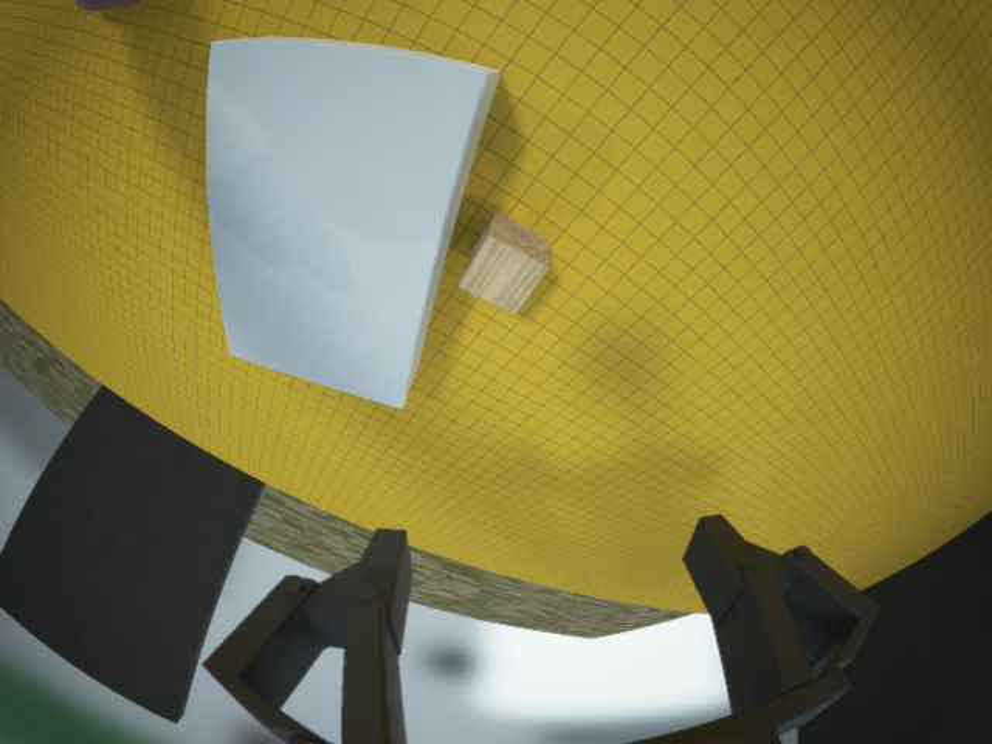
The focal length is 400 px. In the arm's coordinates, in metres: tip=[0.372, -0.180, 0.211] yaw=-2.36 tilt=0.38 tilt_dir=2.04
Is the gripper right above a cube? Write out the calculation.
Cube: pixel (506, 264)
Spot straight below the gripper: (556, 297)
Offset right in the image ≈ -0.021 m
Offset up in the image ≈ 0.027 m
Image right, in the arm's axes = (cos(yaw), sin(yaw)) = (cos(-2.36), sin(-2.36)) = (-0.710, -0.704)
Image up, in the arm's axes = (-sin(yaw), cos(yaw)) = (0.704, -0.710)
Move = offset right * image right + offset up * image up = -0.021 * (-0.710, -0.704) + 0.027 * (0.704, -0.710) = (0.034, -0.004) m
New position = tip + move = (0.372, -0.180) + (0.034, -0.004) = (0.406, -0.184) m
Length of the move = sqrt(0.034^2 + (-0.004)^2) = 0.034 m
Lined up (within 0.02 m)? 0.034 >= 0.02, so no
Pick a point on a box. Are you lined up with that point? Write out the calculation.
Box: pixel (337, 202)
Spot straight below the gripper: (556, 297)
Offset right in the image ≈ -0.076 m
Offset up in the image ≈ 0.054 m
Image right, in the arm's axes = (cos(yaw), sin(yaw)) = (cos(-2.36), sin(-2.36)) = (-0.710, -0.704)
Image up, in the arm's axes = (-sin(yaw), cos(yaw)) = (0.704, -0.710)
Move = offset right * image right + offset up * image up = -0.076 * (-0.710, -0.704) + 0.054 * (0.704, -0.710) = (0.092, 0.015) m
New position = tip + move = (0.372, -0.180) + (0.092, 0.015) = (0.464, -0.165) m
Length of the move = sqrt(0.092^2 + 0.015^2) = 0.093 m
Lined up (within 0.02 m)? 0.093 >= 0.02, so no
